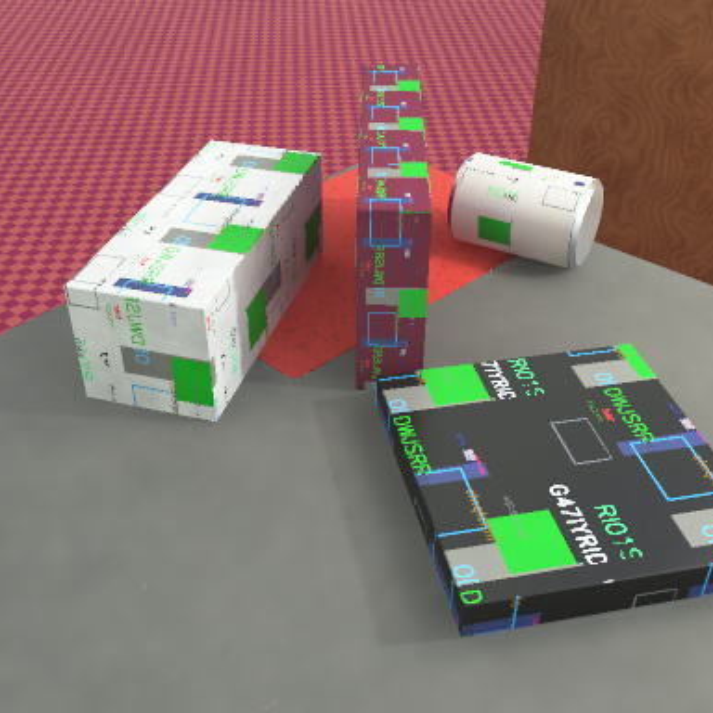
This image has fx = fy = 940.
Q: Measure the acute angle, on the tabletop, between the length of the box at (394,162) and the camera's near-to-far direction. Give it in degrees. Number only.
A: 1
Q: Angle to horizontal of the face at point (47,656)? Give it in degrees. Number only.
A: 0
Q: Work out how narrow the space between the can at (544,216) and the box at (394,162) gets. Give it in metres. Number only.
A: 0.026
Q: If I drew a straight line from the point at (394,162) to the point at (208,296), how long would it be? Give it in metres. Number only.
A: 0.152
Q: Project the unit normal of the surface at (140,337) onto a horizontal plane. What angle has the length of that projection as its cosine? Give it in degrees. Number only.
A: 0
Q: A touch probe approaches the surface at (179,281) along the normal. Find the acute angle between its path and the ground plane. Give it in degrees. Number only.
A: 90
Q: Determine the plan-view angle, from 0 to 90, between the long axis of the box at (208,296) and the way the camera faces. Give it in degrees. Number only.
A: 16
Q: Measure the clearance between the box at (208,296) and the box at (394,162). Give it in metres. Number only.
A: 0.032
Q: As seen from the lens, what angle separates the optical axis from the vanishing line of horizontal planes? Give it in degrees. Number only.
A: 36
